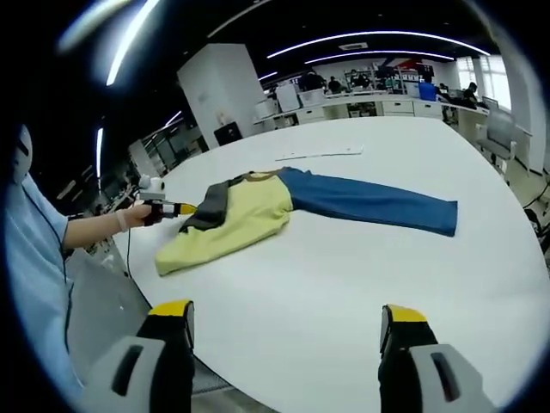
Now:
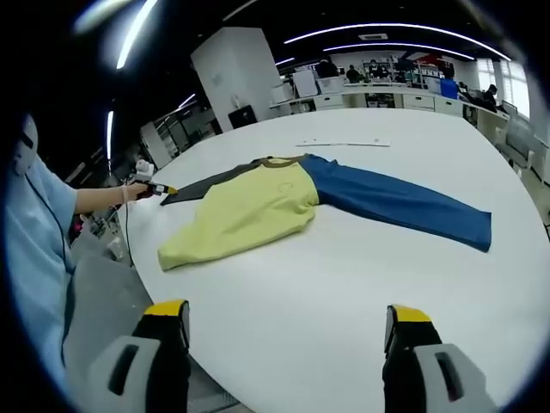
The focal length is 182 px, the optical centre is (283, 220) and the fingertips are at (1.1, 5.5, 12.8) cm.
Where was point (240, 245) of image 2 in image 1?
[226, 249]
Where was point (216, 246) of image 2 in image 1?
[206, 251]
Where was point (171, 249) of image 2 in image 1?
[166, 256]
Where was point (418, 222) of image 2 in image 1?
[386, 217]
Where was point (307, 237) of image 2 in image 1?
[283, 238]
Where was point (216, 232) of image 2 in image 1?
[205, 239]
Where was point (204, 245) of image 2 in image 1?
[196, 251]
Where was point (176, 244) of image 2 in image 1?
[170, 252]
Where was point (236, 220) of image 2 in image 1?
[223, 228]
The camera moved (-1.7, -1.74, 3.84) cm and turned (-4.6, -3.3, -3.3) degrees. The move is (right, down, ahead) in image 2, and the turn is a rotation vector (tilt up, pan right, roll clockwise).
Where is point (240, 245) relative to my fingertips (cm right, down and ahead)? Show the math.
Match in image 1: (226, 249)
Lens distortion: small
Without the rotation = (226, 249) rotated by (4.6, 3.3, 3.3) degrees = (237, 231)
Shift in y = 231 - 245 = -14 px
Pixels from centre = 231 - 220 = 11 px
Depth = (focal length · move down - pixels from centre · move ahead) / shift = (182 · (-1.74) - 11 · 3.84) / (-14) = (-316.68 - 42.24) / (-14) = -358.92 / (-14) = 25.6 cm
Right of the camera ≈ -6.2 cm
Down from the camera ≈ 3.7 cm
Offset = (right, down, depth) - fingertips = (-6.2, 3.7, 25.6) - (1.1, 5.5, 12.8) = (-7.3, -1.8, 12.8) cm
Between the fingers? no
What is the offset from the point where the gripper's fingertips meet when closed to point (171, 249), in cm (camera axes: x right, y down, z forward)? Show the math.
Match in image 1: (166, 256)
Lens distortion: too large to triangulate
Depth by eye ≈ 28.1 cm
Right of the camera ≈ -20.3 cm
Down from the camera ≈ 5.2 cm
Offset = (right, down, depth) - fingertips = (-20.3, 5.2, 28.1) - (1.1, 5.5, 12.8) = (-21.4, -0.3, 15.3) cm
Between the fingers? no
